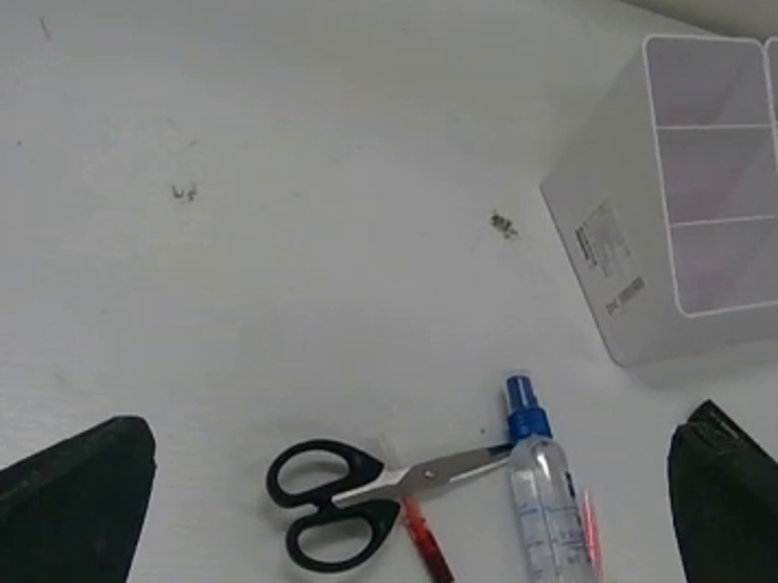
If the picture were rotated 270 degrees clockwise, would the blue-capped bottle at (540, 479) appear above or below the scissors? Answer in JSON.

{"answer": "above"}

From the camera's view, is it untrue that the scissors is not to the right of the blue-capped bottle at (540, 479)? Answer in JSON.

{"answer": "no"}

